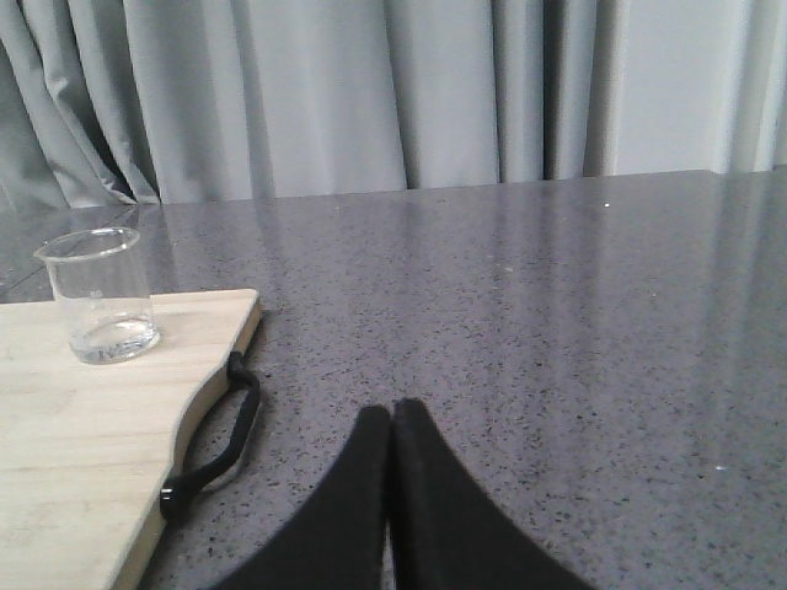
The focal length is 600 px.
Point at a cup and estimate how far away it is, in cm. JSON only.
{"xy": [94, 264], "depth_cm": 30.1}
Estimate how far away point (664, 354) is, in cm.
32.4
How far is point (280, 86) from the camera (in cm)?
68.8
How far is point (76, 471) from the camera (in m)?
0.234
